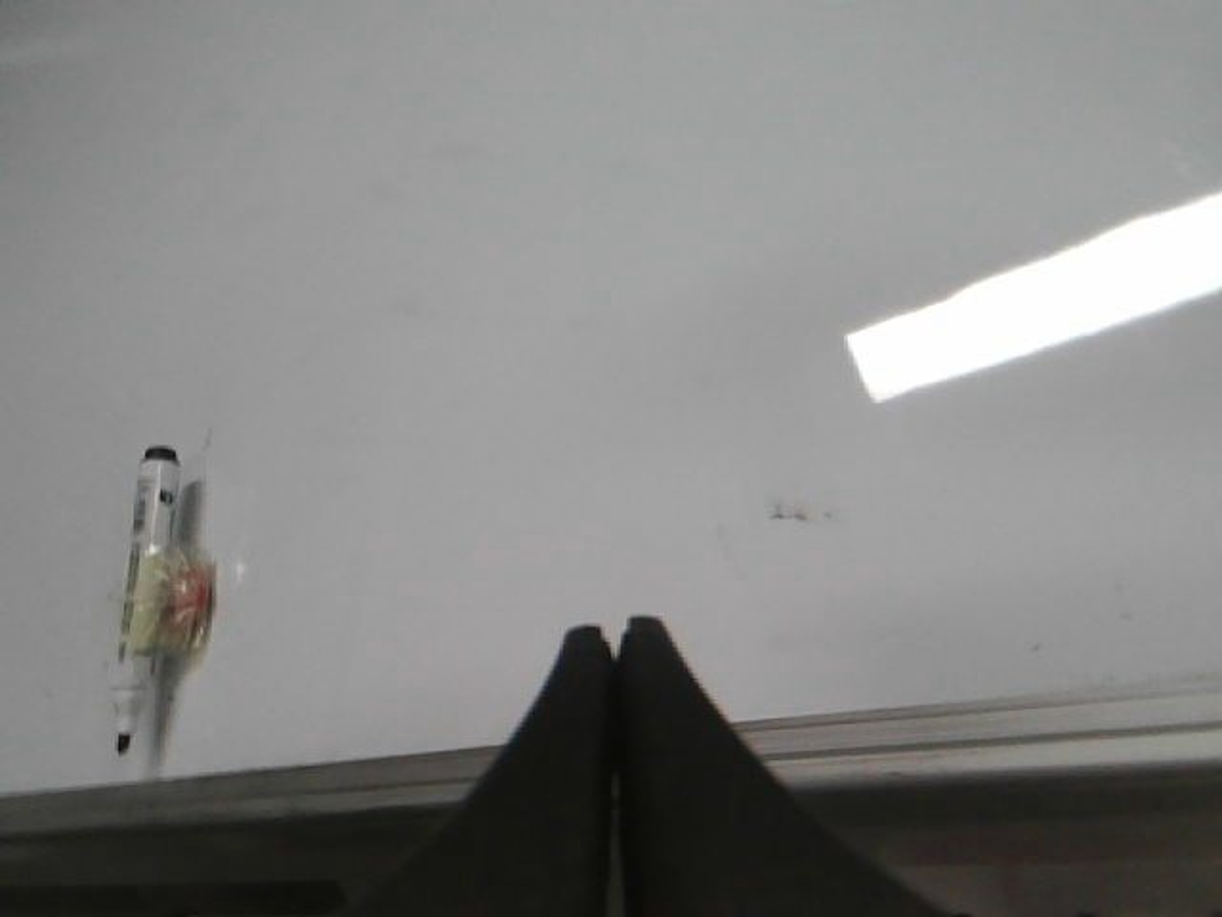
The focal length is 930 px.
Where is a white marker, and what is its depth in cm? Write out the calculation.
Pixel: (159, 469)
Opposite edges: (125, 752), (162, 448)
Span in the image = √((162 − 125)² + (752 − 448)²) = 306 px
Physical span ≈ 12.9 cm
Depth = focal length × physical span / span in the image = 930 × 12.9 / 306 = 39.2 cm
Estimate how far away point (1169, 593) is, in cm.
22.7
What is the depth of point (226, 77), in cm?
52.7
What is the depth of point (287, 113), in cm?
48.6
